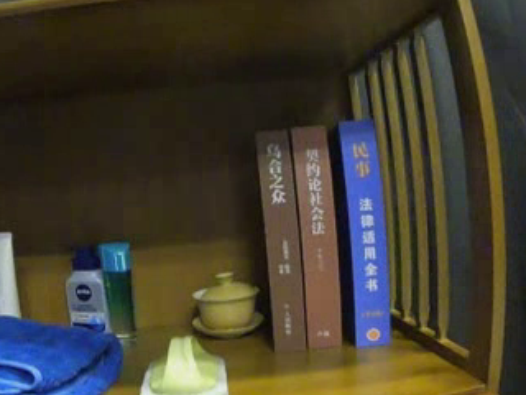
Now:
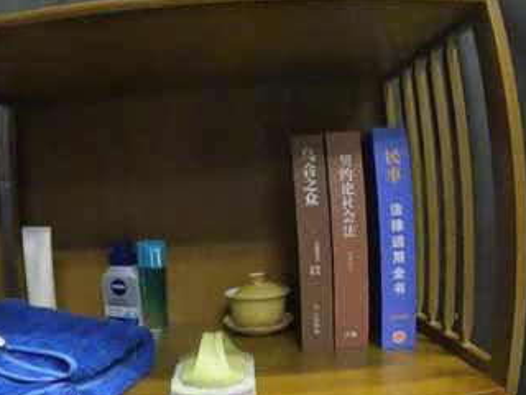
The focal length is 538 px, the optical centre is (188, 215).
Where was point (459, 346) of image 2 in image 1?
[435, 342]
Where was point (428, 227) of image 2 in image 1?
[399, 222]
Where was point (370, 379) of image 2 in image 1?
[346, 380]
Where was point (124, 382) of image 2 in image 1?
[91, 392]
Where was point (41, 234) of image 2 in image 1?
[3, 240]
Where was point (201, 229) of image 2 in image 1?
[166, 230]
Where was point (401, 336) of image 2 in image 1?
[376, 334]
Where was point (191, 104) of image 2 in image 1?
[152, 102]
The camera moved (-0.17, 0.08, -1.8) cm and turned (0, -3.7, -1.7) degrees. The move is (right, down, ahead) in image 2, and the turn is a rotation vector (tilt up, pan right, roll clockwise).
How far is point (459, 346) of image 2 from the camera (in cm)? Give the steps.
In image 1: (435, 342)
Lens distortion: too large to triangulate
Estimated depth ≈ 48.1 cm
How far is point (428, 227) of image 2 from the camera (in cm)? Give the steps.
In image 1: (399, 222)
Lens distortion: too large to triangulate
Estimated depth ≈ 56.8 cm
